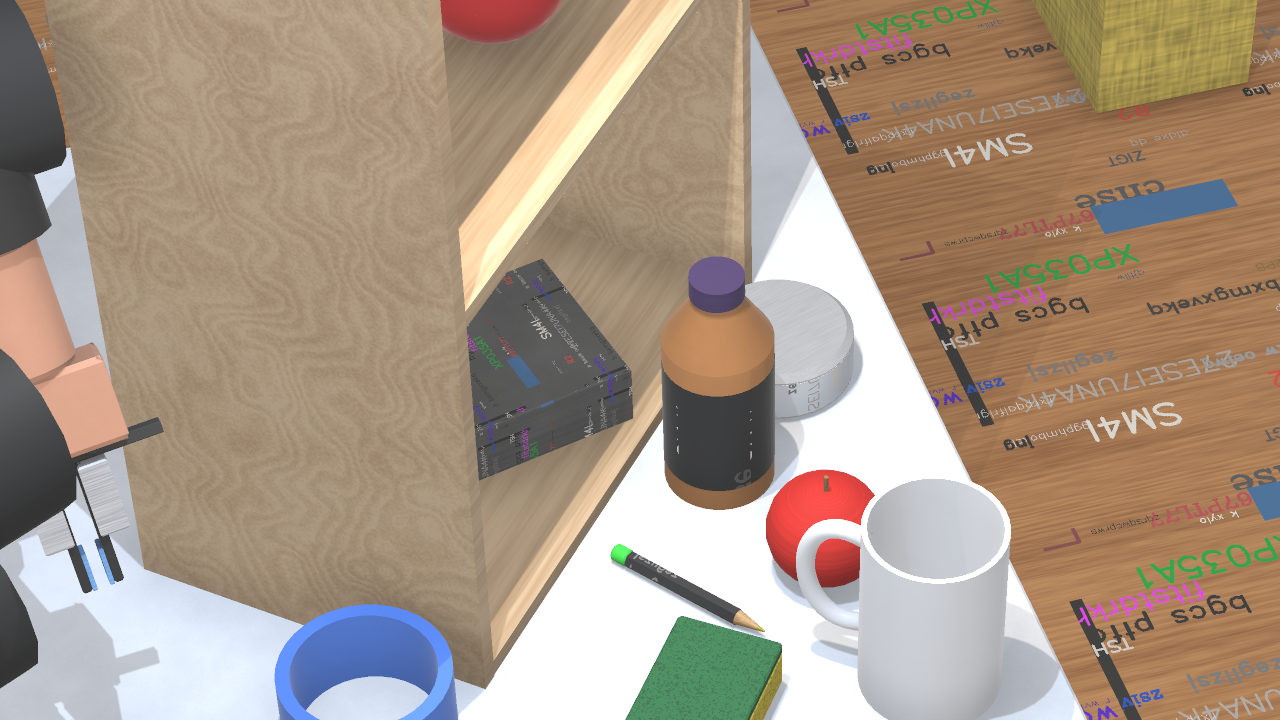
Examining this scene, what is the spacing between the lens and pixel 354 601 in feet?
6.371

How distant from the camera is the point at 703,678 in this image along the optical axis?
1904 mm

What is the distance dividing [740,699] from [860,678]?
0.073 metres

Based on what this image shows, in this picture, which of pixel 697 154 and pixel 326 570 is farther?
pixel 697 154

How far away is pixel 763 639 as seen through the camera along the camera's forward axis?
1922mm

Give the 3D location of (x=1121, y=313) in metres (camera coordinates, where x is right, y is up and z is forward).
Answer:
(0.401, 0.039, 3.083)

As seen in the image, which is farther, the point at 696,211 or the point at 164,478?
the point at 696,211

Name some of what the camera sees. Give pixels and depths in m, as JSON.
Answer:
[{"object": "mug", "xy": [919, 620], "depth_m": 1.856}, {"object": "box", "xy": [540, 372], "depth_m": 2.040}]

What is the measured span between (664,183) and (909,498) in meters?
0.309

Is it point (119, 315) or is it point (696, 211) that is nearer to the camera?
point (119, 315)

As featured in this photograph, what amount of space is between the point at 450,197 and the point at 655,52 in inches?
9.09

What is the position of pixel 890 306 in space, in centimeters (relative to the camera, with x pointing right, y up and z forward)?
(20.9, 4.5, 309.7)

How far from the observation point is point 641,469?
2053mm

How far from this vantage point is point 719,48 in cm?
202.9

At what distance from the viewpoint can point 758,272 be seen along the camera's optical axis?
2166mm

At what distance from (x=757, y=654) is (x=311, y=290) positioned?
1.030 ft

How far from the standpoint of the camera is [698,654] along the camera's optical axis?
191.6cm

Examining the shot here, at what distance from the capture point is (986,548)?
6.238 ft
